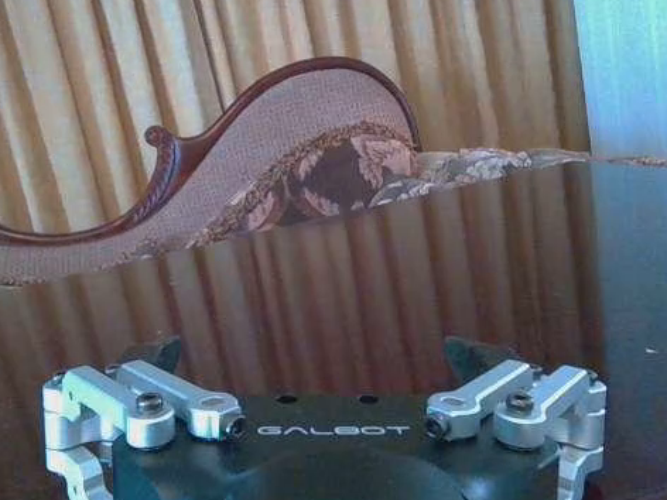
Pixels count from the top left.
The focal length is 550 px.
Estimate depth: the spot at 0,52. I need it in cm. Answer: 190.8 centimeters
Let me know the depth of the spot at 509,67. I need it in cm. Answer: 243.5 centimeters
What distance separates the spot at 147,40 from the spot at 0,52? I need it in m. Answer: 0.541 meters
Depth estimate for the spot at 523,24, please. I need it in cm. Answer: 239.5 centimeters
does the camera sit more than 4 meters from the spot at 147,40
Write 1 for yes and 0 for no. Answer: 0
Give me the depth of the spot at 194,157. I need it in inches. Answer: 65.5 inches
